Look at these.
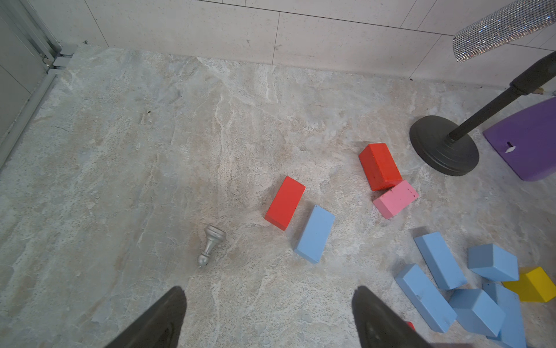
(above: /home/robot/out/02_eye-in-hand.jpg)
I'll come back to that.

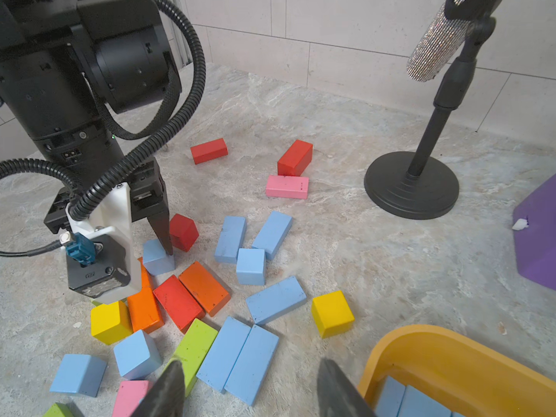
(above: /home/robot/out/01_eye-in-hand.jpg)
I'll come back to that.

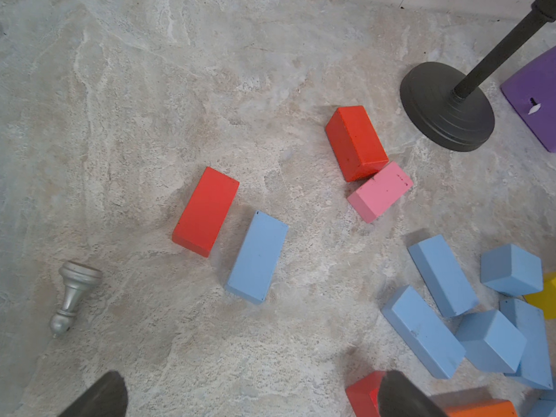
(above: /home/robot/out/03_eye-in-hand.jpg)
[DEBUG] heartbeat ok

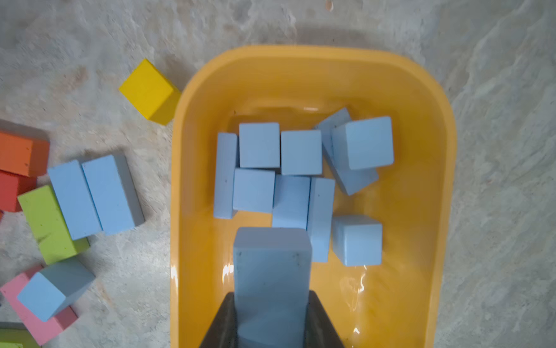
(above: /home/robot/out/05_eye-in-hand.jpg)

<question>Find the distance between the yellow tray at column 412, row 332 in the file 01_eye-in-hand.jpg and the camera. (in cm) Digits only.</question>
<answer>20.6</answer>
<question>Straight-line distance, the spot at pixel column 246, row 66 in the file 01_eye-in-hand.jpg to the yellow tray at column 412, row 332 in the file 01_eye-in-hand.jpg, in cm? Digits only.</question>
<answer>63.6</answer>
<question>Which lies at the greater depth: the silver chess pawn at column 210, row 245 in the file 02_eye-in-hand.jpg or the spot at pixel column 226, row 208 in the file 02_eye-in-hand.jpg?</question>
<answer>spot at pixel column 226, row 208 in the file 02_eye-in-hand.jpg</answer>
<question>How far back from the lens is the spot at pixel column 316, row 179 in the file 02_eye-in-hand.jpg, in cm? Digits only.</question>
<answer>27.2</answer>
